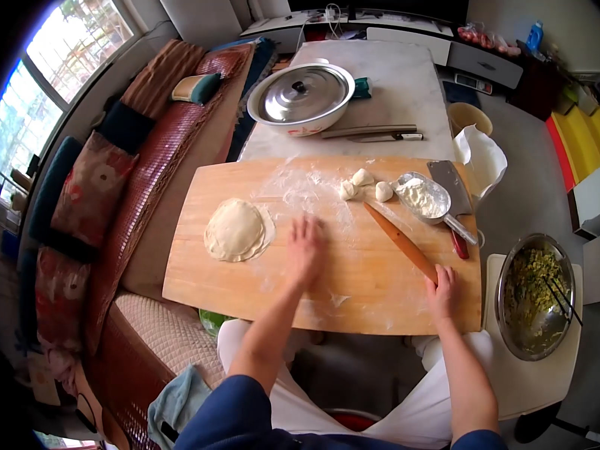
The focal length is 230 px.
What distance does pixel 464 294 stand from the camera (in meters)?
0.42

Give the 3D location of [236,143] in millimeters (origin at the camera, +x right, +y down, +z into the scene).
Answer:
(-393, -493, 1303)

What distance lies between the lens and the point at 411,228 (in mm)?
541

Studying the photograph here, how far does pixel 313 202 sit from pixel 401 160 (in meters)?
0.29

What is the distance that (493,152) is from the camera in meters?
0.58

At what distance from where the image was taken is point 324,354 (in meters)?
0.89

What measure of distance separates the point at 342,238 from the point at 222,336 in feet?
1.31

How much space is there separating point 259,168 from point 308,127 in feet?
0.68

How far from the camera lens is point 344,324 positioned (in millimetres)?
492

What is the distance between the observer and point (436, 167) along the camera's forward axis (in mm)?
581

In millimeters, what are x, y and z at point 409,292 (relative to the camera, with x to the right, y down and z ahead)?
(258, 162, 488)

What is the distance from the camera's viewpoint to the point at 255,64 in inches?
47.74

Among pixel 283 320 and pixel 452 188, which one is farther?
pixel 452 188

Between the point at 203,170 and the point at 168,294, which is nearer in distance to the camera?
the point at 168,294

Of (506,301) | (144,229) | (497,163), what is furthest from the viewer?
(144,229)

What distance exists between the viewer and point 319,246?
56.6 centimetres

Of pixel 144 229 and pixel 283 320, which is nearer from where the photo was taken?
pixel 283 320

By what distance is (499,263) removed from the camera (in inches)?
17.62

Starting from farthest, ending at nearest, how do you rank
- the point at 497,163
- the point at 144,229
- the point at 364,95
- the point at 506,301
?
the point at 144,229 → the point at 364,95 → the point at 497,163 → the point at 506,301

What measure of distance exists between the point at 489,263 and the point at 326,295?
46.3cm

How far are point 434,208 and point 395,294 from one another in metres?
0.25

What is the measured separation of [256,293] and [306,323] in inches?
5.96

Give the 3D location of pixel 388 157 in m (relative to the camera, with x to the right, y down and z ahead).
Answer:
(0.261, -0.207, 0.643)
